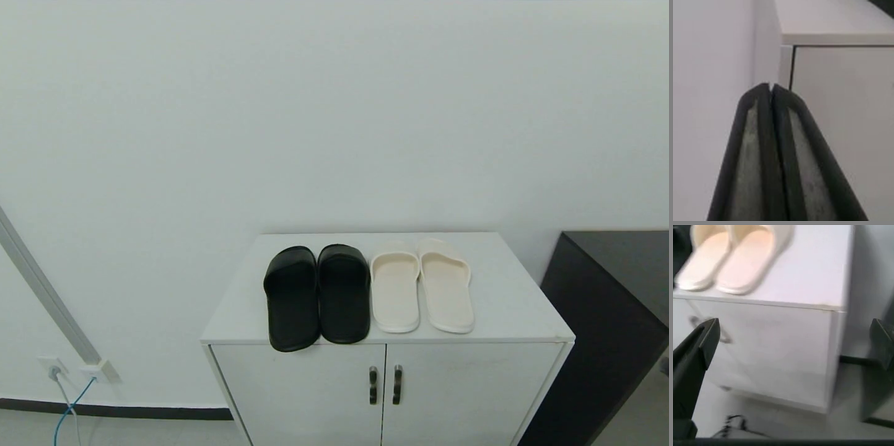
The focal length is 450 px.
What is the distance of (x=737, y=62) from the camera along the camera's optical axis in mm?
578

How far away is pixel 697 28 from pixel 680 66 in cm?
5.9

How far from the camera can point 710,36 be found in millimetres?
553

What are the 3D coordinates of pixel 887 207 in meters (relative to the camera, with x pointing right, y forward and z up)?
(0.091, 0.408, -0.087)

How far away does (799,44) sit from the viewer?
0.29 metres

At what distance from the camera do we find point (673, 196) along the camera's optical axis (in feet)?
2.34

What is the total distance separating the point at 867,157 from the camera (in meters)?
0.36

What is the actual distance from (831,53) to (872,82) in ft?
0.13

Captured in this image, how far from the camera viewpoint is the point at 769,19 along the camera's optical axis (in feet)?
1.17

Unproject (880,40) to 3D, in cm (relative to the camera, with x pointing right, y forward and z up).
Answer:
(6.1, 29.6, 4.5)

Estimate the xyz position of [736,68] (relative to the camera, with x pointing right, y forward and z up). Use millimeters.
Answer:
(-65, 584, 55)

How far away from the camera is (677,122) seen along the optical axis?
24.48 inches

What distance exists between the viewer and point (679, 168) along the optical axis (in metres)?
0.68

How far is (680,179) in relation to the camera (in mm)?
691
